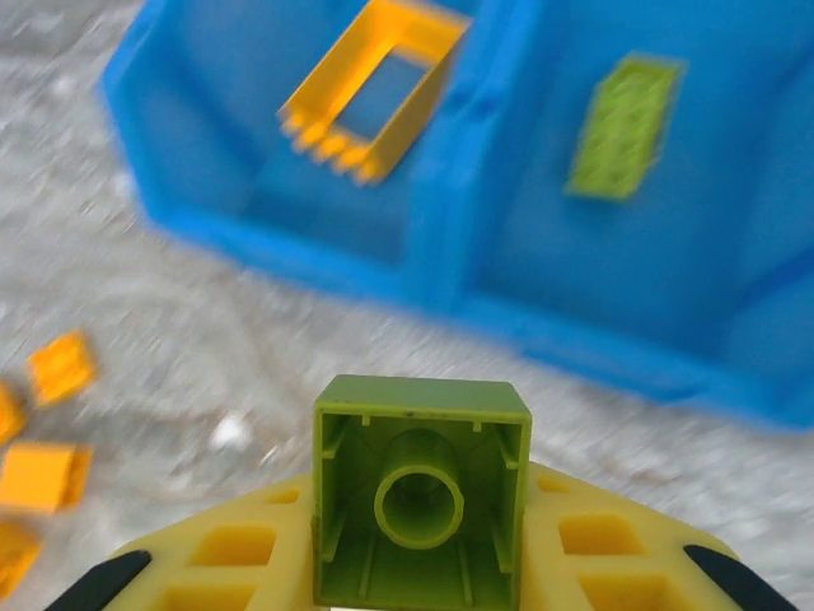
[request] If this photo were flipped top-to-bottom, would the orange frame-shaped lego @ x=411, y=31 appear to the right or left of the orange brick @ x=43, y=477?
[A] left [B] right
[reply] B
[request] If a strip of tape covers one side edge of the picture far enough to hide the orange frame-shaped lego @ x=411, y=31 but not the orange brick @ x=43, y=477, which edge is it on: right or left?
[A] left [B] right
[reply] B
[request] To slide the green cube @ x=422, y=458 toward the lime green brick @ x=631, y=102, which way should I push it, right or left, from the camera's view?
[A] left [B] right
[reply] B
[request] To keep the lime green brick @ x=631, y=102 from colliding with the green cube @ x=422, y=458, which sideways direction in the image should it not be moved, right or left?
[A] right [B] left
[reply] B
